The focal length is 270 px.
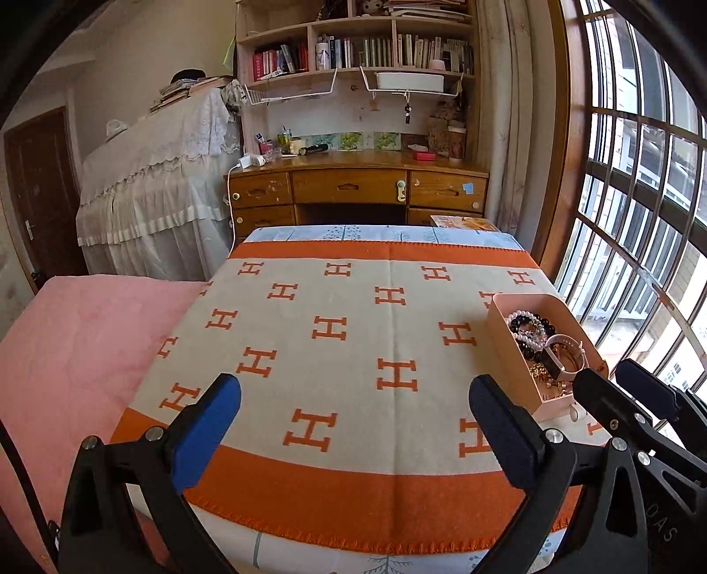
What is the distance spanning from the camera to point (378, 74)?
2.980 feet

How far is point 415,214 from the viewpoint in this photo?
3.586ft

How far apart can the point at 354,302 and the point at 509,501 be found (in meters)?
0.335

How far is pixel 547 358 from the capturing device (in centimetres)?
26.1

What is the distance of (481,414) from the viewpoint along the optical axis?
9.3 centimetres

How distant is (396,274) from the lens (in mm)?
466

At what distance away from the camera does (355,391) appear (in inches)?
11.31

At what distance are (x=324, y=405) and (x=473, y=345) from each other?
7.99 inches

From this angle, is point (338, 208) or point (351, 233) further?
point (338, 208)

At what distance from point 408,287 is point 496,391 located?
0.350 meters

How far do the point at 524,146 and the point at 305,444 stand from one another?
1159 millimetres

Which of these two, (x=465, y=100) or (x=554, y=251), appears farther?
(x=465, y=100)

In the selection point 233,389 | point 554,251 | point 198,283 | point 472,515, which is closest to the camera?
point 233,389

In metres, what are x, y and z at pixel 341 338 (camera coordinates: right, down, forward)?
(-0.014, 0.051, 0.353)

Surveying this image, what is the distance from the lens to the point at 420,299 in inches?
16.10

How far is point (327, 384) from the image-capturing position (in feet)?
0.973

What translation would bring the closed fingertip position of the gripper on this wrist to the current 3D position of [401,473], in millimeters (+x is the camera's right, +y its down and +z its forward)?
(46, 124, 79)

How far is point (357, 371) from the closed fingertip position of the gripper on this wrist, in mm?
185

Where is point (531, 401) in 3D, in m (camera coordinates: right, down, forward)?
(0.183, 0.103, 0.219)

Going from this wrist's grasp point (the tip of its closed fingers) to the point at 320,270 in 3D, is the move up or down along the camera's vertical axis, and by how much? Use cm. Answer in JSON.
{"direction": "up", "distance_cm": 8.7}

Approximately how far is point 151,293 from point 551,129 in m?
1.446

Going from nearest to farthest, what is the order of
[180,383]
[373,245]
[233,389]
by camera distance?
[233,389]
[180,383]
[373,245]

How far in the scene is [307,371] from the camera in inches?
12.30

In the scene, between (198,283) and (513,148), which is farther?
(513,148)

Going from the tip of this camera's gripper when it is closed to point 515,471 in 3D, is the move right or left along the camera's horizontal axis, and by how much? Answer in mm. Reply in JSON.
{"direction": "right", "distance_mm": 52}

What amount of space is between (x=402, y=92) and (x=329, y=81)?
0.448m

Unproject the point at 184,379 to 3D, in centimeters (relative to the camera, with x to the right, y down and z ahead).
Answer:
(-22.1, 10.5, 29.7)
